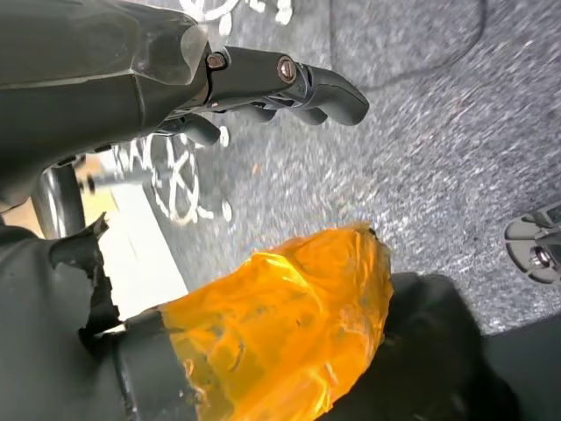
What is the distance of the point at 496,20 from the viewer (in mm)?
520

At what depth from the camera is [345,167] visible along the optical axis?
2.513 feet

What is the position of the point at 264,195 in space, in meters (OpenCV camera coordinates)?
(-0.043, -0.039, 0.979)

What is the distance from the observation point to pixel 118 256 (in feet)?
4.320

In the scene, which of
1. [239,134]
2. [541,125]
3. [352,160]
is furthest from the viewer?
[239,134]

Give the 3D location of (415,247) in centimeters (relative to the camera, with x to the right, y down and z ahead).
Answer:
(23.6, 6.6, 68.2)

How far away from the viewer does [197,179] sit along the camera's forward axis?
1.203m

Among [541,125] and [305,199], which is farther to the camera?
[305,199]

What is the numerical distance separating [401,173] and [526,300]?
267mm

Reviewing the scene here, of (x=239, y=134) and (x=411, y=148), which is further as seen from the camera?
(x=239, y=134)

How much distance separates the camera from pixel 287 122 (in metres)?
0.873

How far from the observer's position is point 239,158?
102.7 centimetres

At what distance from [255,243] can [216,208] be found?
0.635 ft

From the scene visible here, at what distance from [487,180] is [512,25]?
0.674 feet

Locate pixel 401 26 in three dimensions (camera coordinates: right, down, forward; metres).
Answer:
(0.194, -0.297, 0.622)

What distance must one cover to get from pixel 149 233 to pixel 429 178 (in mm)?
1100

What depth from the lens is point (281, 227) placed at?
949 millimetres

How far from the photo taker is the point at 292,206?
35.69 inches

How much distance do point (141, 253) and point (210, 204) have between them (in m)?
0.401

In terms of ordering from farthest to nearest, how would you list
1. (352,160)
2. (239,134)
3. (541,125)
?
(239,134) → (352,160) → (541,125)

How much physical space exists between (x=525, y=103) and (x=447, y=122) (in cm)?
10.5

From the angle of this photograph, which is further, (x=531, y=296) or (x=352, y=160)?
(x=352, y=160)

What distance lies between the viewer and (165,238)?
4.768ft
